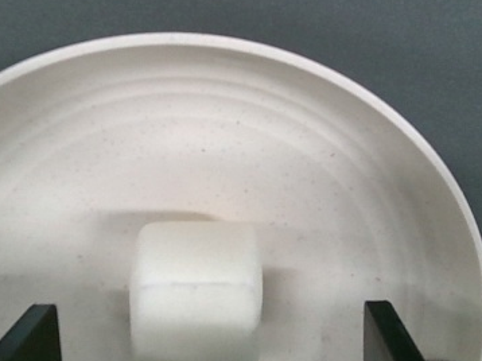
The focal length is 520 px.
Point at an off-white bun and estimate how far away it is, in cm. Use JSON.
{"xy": [195, 282], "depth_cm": 14.3}
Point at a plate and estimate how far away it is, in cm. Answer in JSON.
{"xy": [350, 160], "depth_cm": 16.9}
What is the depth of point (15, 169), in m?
0.16
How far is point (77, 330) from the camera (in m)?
0.18
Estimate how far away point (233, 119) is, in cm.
16.7
